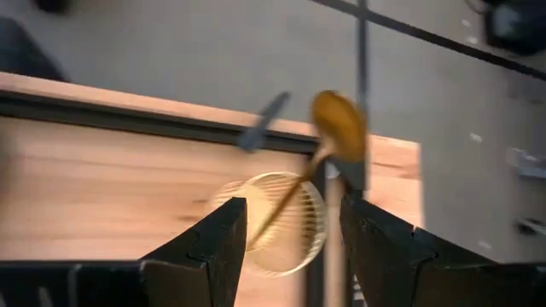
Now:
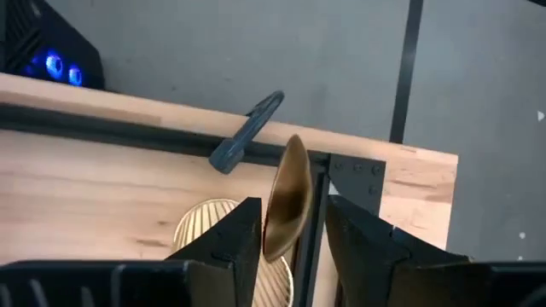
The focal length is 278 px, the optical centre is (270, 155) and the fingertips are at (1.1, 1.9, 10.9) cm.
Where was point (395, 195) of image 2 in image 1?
[377, 174]
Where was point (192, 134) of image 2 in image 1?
[217, 123]
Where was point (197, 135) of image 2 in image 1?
[221, 124]
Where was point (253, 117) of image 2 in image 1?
[270, 111]
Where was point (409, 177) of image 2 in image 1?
[384, 160]
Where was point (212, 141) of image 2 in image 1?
[236, 130]
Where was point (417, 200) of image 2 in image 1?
[394, 178]
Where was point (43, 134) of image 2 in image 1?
[97, 127]
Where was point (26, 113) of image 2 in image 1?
[79, 111]
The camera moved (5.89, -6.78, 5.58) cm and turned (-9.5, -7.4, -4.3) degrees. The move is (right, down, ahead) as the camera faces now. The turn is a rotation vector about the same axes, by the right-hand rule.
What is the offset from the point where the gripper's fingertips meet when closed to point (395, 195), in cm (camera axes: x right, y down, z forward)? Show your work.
Same point in image 1: (377, 174)
Lens distortion: small
Corrected for the turn = (377, 174) rotated by (9.5, 7.4, 4.3) degrees = (421, 137)
Parallax in y = 137 - 195 = -58 px
Pixels from centre = 137 - 155 = -18 px
Depth = (focal length * move down - pixels from centre * move ahead) / parallax = (278 * (-6.78) - (-18) * 5.58) / (-58) = (-1884.84 - (-100.44)) / (-58) = -1784.4 / (-58) = 30.8 cm
Right of the camera = (x - centre x) * depth / focal length = (395 - 270) * 30.8 / 278 = 13.8 cm
Down from the camera = (y - centre y) * depth / focal length = (195 - 155) * 30.8 / 278 = 4.4 cm
Offset = (right, down, depth) - fingertips = (13.8, 4.4, 30.8) - (1.1, 1.9, 10.9) = (12.7, 2.5, 19.9) cm
Would the fingertips close on that exact spot? no
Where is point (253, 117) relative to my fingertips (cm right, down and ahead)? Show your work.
Same point in image 1: (270, 111)
Lens distortion: small
Corrected for the turn = (270, 111) rotated by (9.5, 7.4, 4.3) degrees = (312, 63)
Parallax in x = 312 - 253 = 59 px
Pixels from centre = 312 - 270 = 42 px
Depth = (focal length * move right - pixels from centre * move ahead) / parallax = (278 * 5.89 - 42 * 5.58) / 59 = (1637.42 - 234.36) / 59 = 1403.06 / 59 = 23.8 cm
Right of the camera = (x - centre x) * depth / focal length = (253 - 270) * 23.8 / 278 = -1.5 cm
Down from the camera = (y - centre y) * depth / focal length = (117 - 155) * 23.8 / 278 = -3.3 cm
Offset = (right, down, depth) - fingertips = (-1.5, -3.3, 23.8) - (1.1, 1.9, 10.9) = (-2.6, -5.2, 12.9) cm
Would the fingertips close on that exact spot? no
